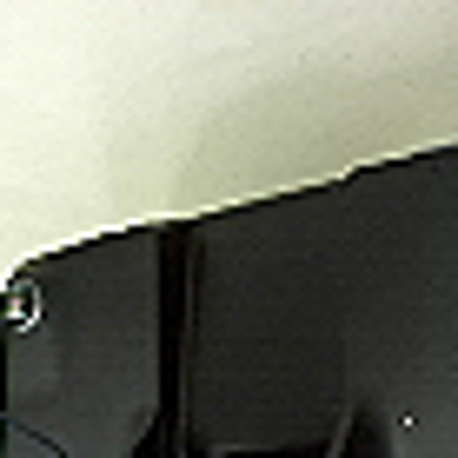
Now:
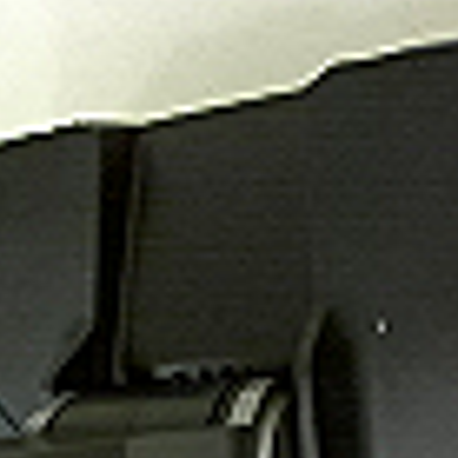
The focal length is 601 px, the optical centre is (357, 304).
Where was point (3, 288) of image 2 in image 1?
[82, 373]
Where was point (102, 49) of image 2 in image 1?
[149, 151]
